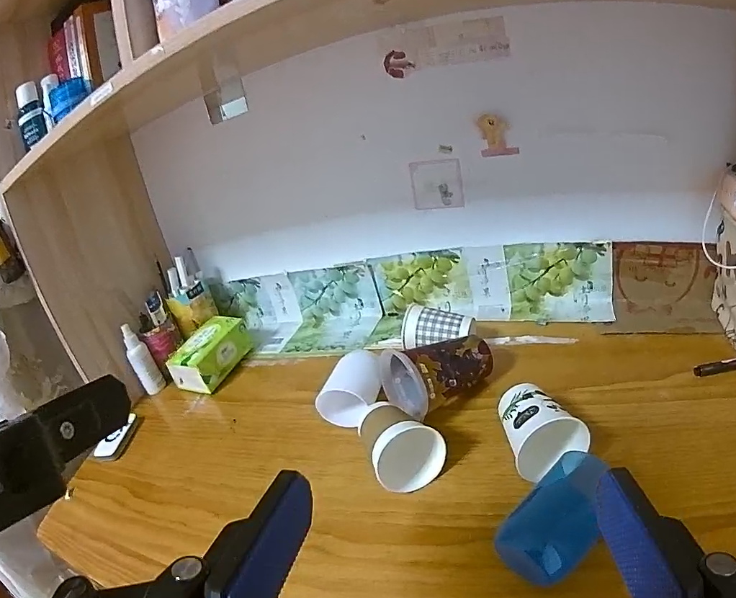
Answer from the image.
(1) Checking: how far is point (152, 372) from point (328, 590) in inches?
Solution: Approx. 21.0 inches
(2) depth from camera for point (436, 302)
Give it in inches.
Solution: Approx. 26.9 inches
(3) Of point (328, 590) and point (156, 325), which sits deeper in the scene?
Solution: Point (156, 325)
